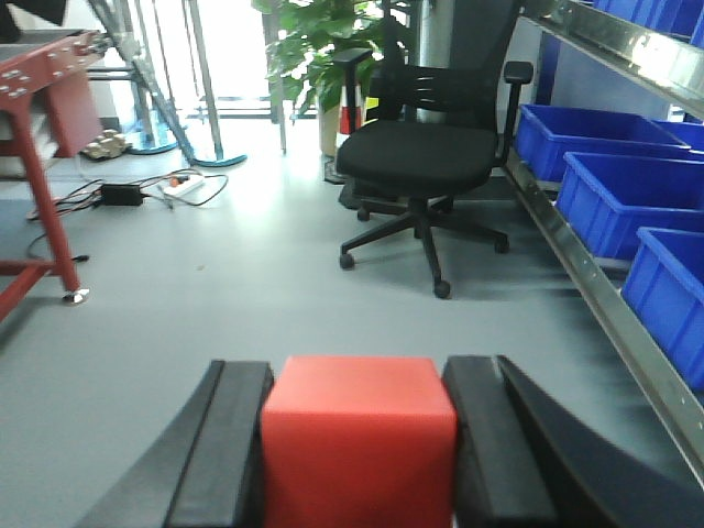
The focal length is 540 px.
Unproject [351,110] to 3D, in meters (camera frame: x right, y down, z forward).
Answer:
(0.002, -0.472, 1.925)

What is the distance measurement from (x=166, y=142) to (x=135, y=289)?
1379 millimetres

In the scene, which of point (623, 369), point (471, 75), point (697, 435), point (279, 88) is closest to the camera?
point (697, 435)

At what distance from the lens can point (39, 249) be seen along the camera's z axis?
213.2 cm

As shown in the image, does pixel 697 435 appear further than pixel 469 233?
No

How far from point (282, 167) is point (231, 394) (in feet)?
8.963

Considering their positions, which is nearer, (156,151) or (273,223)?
(273,223)

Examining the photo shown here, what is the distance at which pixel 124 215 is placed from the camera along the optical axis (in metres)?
2.371

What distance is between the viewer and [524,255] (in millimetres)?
2020

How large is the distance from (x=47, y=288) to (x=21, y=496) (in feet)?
2.823

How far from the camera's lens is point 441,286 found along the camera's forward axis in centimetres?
179.7

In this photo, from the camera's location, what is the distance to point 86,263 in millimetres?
2040

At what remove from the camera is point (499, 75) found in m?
1.884

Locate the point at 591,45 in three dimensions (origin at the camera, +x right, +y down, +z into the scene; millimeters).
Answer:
(602, -498, 1380)

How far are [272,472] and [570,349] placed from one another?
1660 mm

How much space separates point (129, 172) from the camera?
2.751 meters

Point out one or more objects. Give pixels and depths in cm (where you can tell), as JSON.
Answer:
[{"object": "floor among loose cables", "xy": [77, 198]}, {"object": "red table", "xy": [44, 78], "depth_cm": 159.9}, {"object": "black chair", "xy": [417, 155], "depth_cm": 173.3}, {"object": "power strip", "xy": [182, 186], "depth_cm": 254.9}, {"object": "block", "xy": [359, 451], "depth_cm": 8.8}, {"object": "steel rail", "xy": [601, 286], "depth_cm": 130.5}]

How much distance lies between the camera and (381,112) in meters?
2.104
